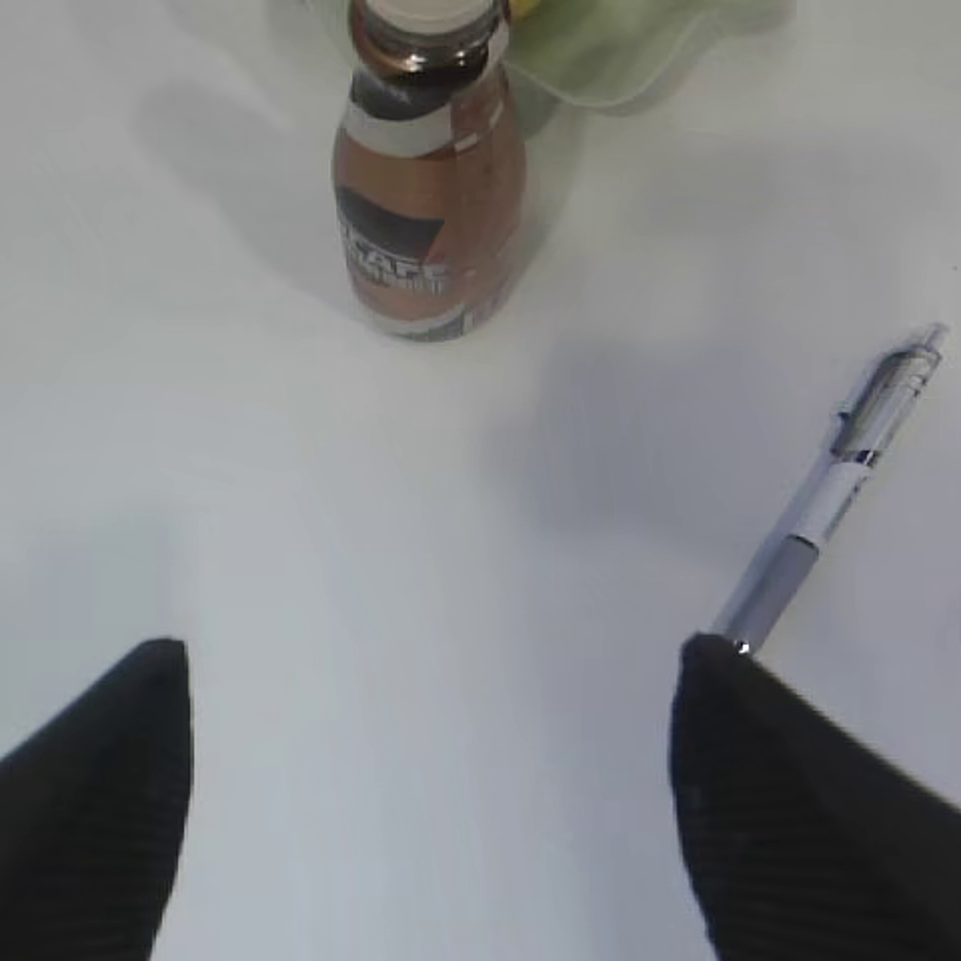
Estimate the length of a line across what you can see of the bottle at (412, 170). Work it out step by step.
Actual size ~ 5.5 cm
Edge pixels: (333, 170), (525, 170)
Apparent size = 525 - 333 = 192 px
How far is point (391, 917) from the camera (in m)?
0.303
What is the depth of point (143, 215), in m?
0.370
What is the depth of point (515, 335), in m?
0.353
